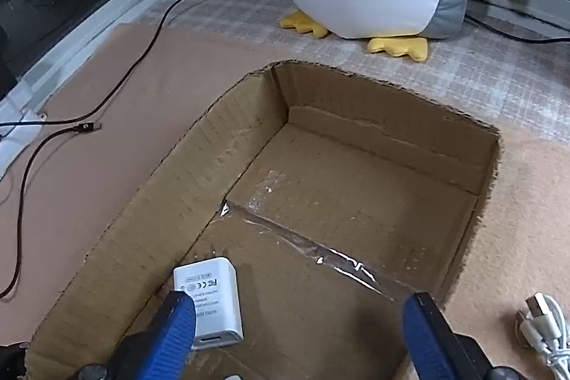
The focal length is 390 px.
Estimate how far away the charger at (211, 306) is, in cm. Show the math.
True size ≈ 5.1 cm
Endpoints: (200, 261), (221, 347)
Size in the image = sqrt((221 - 200)^2 + (347 - 261)^2) = 89 px
Distance from the camera = focal length * true size / size in the image = 390 * 5.1 / 89 = 22.3 cm
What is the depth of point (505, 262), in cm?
21.3
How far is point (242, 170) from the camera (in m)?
0.279
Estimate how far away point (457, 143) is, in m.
0.213
